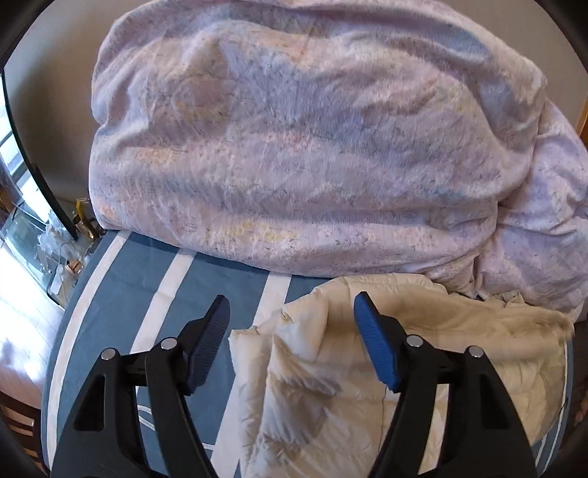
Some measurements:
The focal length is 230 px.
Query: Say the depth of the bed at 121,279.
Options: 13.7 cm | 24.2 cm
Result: 24.2 cm
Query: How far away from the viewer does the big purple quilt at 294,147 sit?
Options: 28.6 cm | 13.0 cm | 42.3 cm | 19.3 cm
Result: 19.3 cm
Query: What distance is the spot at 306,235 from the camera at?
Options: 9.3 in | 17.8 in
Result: 9.3 in
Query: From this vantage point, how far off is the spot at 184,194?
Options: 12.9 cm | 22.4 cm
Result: 22.4 cm
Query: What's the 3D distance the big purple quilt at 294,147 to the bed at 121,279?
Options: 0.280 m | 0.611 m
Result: 0.280 m
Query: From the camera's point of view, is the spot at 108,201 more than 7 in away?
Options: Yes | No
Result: Yes
